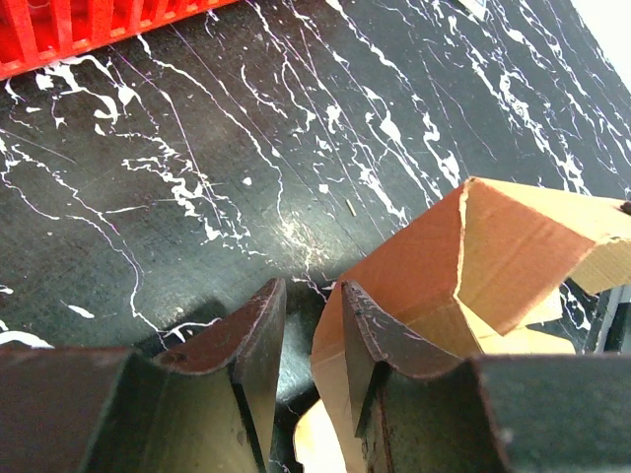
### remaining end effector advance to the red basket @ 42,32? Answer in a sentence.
To be level with the red basket, the gripper must still advance 7.7 centimeters.

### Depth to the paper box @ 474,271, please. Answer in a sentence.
Seen from the camera, the paper box @ 474,271 lies at a depth of 13.1 centimeters.

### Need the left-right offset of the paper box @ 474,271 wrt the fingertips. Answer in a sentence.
Lining my fingers up with the paper box @ 474,271 takes a sideways move of 5.6 centimeters right.

